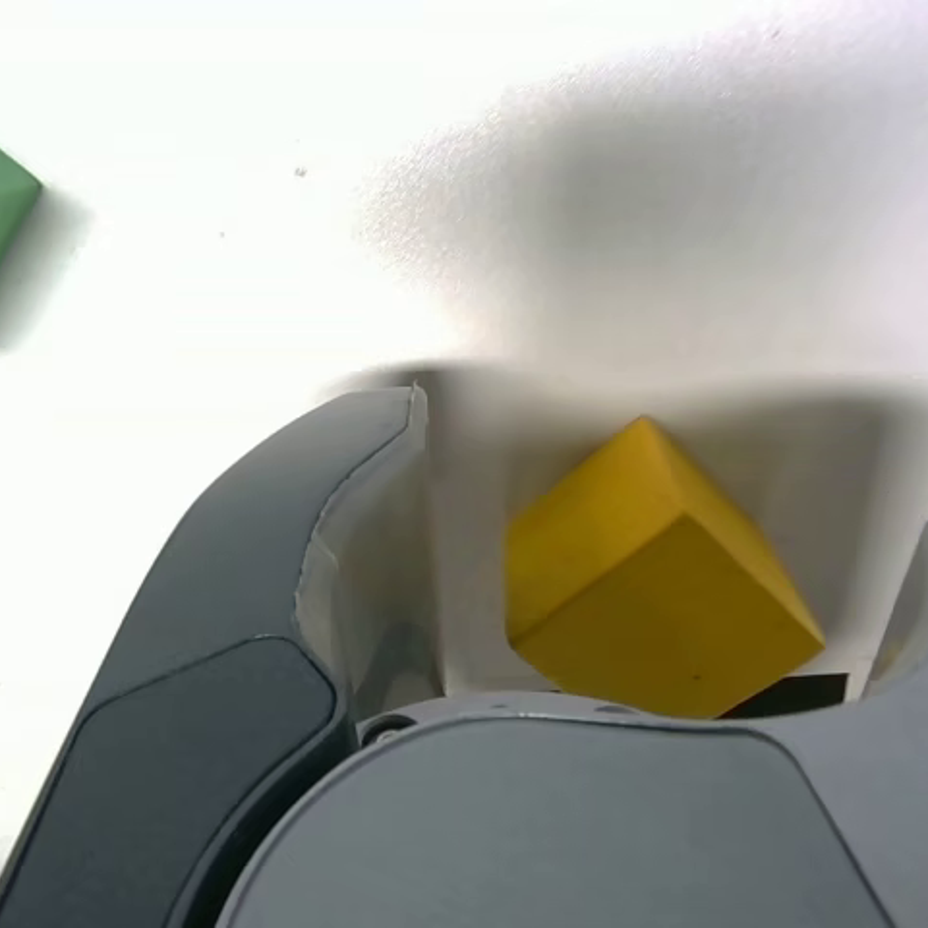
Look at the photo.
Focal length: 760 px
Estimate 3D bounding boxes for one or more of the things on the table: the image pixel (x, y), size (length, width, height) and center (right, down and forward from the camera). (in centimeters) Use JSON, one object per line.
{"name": "yellow cube", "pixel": [633, 580], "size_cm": [4.2, 3.8, 4.4], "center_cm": [3.4, 2.0, 14.7]}

